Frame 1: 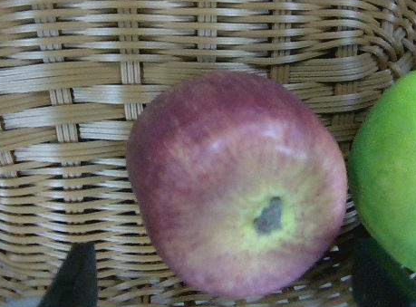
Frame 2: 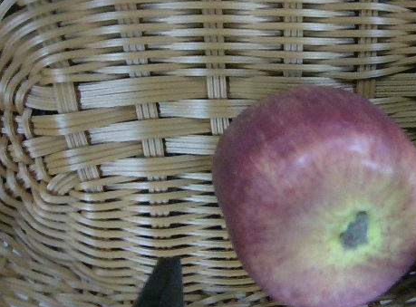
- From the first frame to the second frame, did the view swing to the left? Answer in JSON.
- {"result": "yes"}
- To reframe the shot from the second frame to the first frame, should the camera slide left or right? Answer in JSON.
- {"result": "right"}
